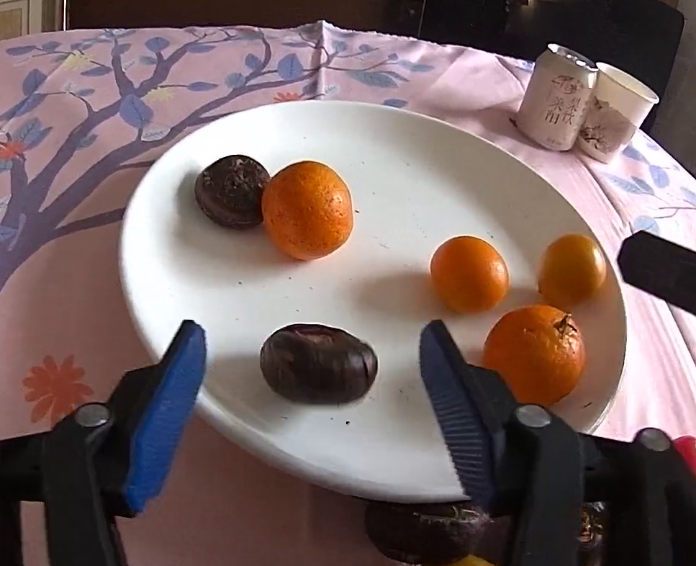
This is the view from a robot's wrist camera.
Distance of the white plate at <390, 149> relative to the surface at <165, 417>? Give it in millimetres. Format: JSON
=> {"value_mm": 248}
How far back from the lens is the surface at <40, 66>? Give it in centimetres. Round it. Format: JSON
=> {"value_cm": 31}
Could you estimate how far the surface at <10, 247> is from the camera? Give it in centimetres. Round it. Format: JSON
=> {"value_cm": 19}
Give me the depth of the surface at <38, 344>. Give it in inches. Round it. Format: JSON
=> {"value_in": 6}
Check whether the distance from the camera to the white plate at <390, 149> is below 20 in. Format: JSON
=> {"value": true}
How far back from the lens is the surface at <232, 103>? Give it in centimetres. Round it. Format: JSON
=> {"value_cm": 33}
